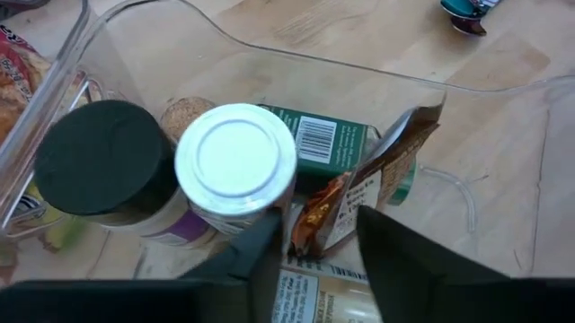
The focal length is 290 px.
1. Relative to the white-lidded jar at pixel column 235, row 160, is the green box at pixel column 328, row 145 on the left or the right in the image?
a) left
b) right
b)
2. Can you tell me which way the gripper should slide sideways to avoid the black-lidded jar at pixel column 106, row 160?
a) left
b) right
b)
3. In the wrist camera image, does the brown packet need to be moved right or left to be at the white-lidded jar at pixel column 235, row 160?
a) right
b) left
b)
